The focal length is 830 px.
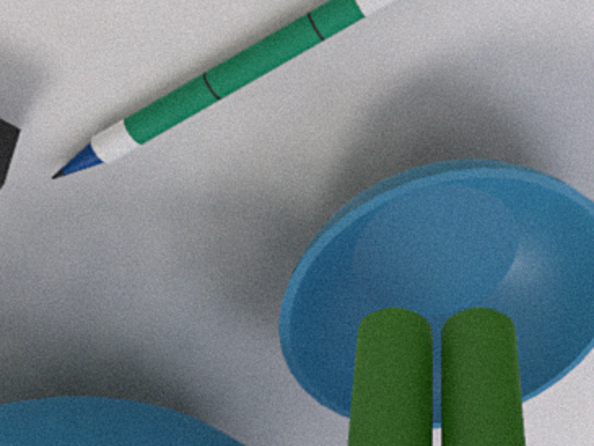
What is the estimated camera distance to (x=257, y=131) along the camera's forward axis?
0.801 ft

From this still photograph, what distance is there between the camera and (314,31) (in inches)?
8.58

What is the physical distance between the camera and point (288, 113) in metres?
0.241

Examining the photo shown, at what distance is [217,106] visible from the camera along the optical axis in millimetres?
238

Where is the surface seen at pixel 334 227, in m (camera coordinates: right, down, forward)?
(0.010, 0.001, 0.225)

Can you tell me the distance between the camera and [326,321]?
0.272 metres

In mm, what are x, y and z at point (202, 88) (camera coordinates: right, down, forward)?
(-24, -35, 226)

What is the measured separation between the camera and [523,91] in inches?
9.54

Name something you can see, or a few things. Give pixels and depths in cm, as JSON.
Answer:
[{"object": "bowl", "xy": [454, 269], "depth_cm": 27.8}, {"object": "pen", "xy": [282, 46], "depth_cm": 22.0}]

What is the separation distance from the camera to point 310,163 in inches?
9.93

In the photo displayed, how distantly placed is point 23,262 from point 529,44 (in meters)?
0.164

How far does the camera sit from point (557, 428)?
0.346m
